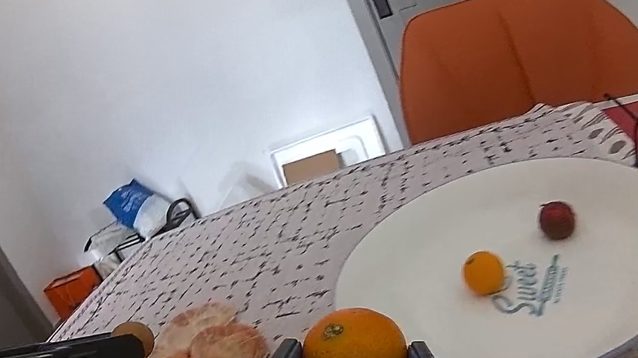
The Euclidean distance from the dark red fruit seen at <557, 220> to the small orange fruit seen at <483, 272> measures 65 millimetres.
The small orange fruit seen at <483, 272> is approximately 24 millimetres in width.
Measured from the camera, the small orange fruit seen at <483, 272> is 251 millimetres away.
